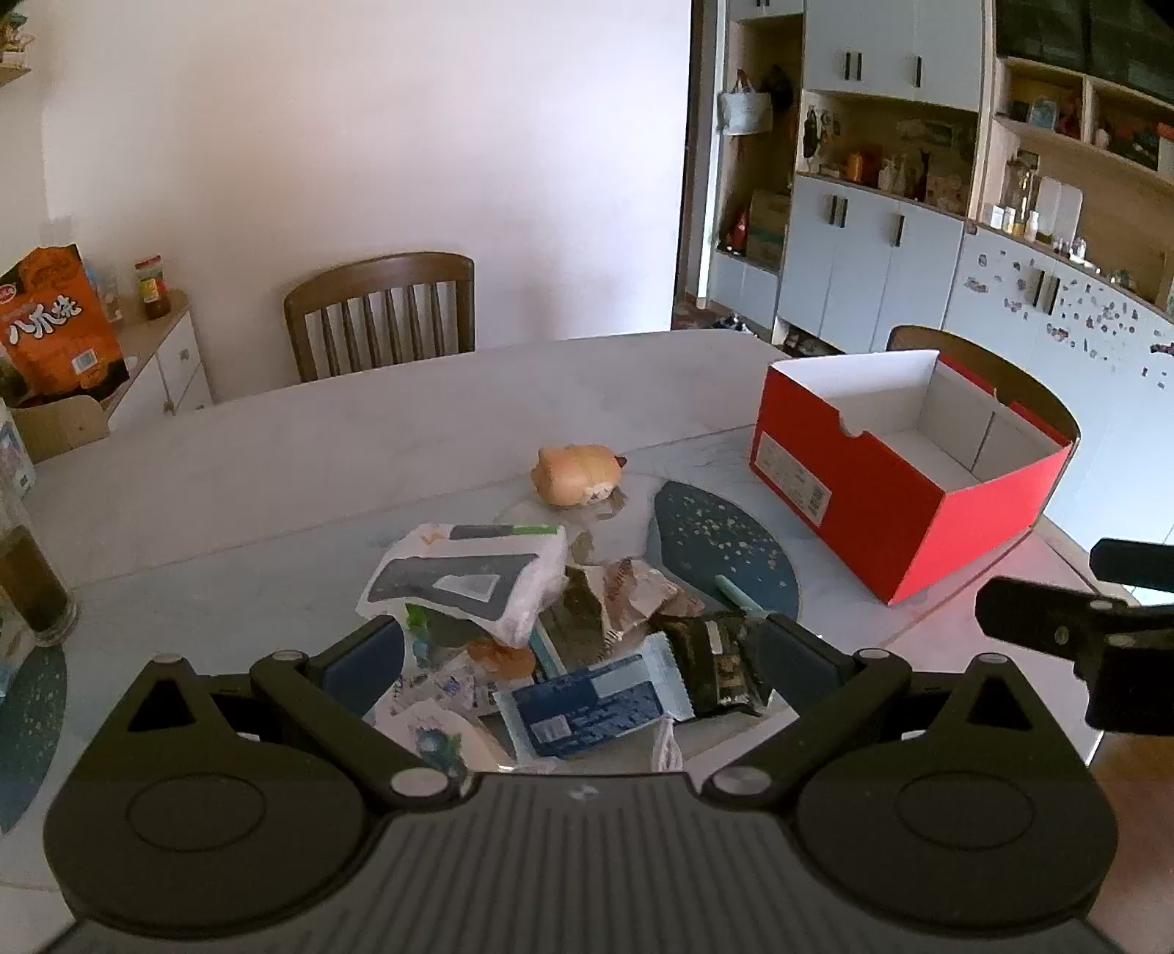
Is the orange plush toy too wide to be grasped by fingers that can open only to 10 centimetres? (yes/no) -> no
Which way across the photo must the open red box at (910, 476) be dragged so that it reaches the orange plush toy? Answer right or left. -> left
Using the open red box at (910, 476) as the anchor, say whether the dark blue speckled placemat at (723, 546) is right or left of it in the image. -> left
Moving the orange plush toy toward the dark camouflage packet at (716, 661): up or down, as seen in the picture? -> down
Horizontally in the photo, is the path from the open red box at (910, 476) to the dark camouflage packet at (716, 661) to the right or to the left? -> left
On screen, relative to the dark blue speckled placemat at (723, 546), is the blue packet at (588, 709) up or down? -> down
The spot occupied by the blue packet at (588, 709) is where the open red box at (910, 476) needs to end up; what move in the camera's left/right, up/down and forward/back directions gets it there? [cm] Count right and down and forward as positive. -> -22.4, 12.7, -5.1
